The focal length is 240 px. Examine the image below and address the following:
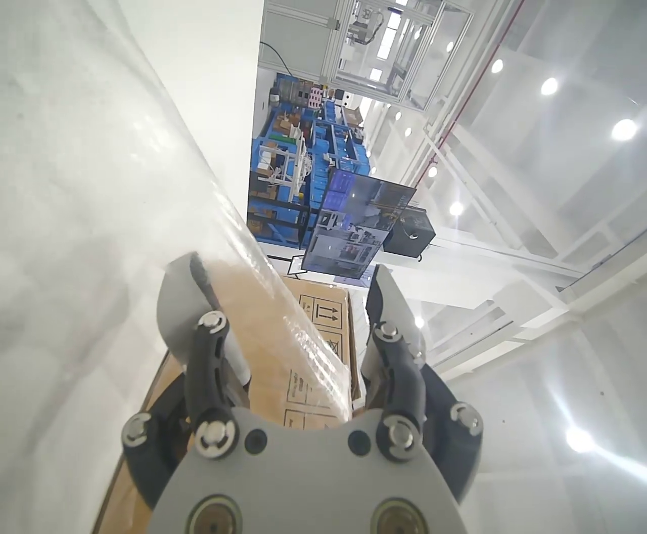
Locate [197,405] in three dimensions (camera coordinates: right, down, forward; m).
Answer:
(-0.032, 0.038, 0.067)

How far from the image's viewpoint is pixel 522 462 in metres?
3.66

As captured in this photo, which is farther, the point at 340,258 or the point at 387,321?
the point at 340,258

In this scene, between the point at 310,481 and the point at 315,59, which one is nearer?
the point at 310,481

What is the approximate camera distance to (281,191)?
3046mm

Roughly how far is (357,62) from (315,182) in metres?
1.54

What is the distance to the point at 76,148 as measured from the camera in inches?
3.16

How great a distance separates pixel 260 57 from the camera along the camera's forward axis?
2399 mm

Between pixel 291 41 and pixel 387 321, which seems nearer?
pixel 387 321

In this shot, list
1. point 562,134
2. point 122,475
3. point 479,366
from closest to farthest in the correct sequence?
1. point 122,475
2. point 562,134
3. point 479,366

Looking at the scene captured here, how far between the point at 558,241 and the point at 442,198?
85.81 inches

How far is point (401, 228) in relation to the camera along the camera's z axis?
3661 millimetres

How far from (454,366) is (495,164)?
13.005 ft

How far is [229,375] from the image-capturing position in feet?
0.27

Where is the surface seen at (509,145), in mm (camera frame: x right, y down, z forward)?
(3633, -2280, 4149)

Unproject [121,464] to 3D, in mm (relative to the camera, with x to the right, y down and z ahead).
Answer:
(-127, 130, 150)

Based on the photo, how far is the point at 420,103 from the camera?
2921 mm

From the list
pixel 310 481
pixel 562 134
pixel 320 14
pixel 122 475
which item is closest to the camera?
pixel 310 481

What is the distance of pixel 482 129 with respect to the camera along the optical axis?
453.5 centimetres

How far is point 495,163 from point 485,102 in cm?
123.3

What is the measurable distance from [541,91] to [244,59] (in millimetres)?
5774

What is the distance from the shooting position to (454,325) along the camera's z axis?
4.95 metres

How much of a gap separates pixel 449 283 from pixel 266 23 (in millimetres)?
4307
